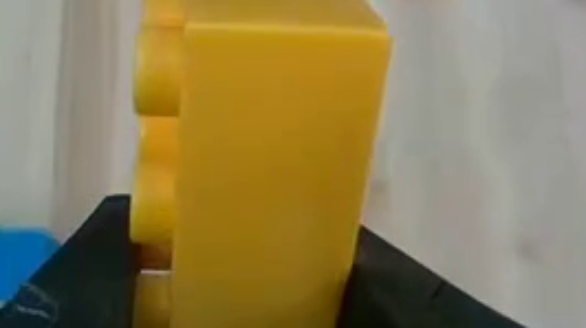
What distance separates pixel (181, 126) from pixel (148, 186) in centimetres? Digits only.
1.1

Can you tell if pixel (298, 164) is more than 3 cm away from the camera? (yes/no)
Yes

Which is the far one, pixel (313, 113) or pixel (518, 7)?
pixel (518, 7)

